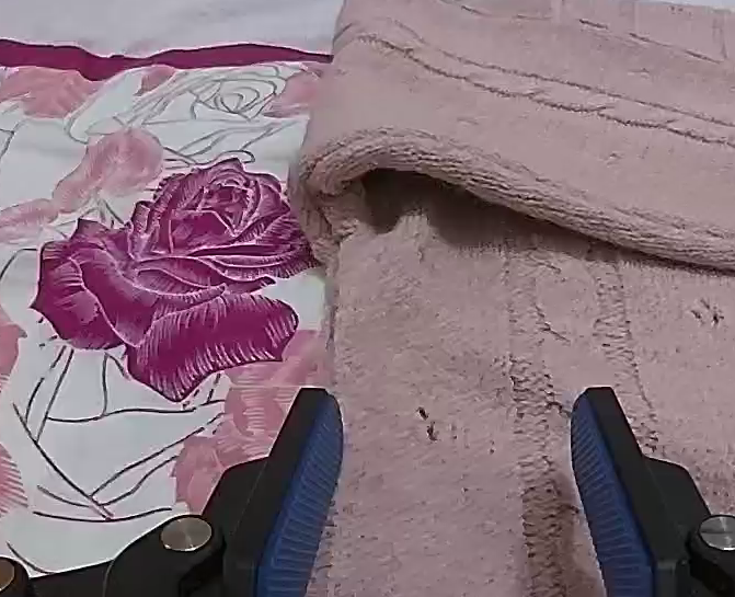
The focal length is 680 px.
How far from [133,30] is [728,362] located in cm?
30.2

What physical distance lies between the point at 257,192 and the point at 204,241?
0.026 meters

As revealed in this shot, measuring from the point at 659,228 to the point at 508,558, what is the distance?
101mm

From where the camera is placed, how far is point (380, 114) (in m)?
0.187

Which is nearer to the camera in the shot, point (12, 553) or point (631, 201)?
point (12, 553)

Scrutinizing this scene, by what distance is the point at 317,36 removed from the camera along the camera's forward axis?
0.288 metres

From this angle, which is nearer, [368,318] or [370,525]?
[370,525]

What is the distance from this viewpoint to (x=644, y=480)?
0.285 ft

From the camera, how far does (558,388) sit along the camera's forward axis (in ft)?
0.484

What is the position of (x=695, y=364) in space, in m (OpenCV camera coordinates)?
(0.079, 0.017, 0.150)

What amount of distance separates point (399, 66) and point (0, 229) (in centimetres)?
15.0

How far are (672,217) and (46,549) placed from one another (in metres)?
0.186

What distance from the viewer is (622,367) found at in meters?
0.151

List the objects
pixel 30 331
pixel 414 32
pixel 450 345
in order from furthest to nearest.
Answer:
pixel 414 32 > pixel 30 331 > pixel 450 345

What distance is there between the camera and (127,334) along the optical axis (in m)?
0.173

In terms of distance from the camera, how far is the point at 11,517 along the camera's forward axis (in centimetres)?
14.1

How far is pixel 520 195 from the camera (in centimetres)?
17.0

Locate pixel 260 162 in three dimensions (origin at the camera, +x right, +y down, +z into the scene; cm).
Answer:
(-3.7, -4.6, 22.6)

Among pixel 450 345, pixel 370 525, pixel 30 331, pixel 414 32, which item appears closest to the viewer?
pixel 370 525

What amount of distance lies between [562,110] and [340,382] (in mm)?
138

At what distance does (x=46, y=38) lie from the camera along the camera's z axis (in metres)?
0.312

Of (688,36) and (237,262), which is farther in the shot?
(688,36)

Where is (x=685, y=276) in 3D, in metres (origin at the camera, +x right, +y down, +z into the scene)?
(0.087, -0.005, 0.171)
